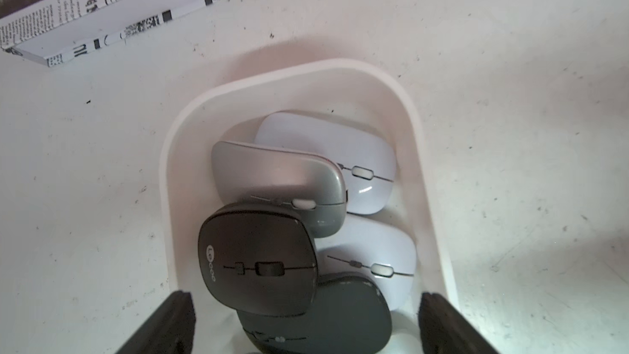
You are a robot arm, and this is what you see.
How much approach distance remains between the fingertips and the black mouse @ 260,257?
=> 5.6 centimetres.
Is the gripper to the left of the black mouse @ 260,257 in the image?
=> Nope.
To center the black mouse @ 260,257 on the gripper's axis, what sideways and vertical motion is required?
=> 3.2 centimetres to the left and 3.6 centimetres down.
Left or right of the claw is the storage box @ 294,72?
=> Left.
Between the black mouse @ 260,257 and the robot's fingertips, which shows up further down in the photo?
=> The robot's fingertips.
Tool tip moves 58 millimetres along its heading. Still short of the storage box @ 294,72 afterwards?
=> Yep.
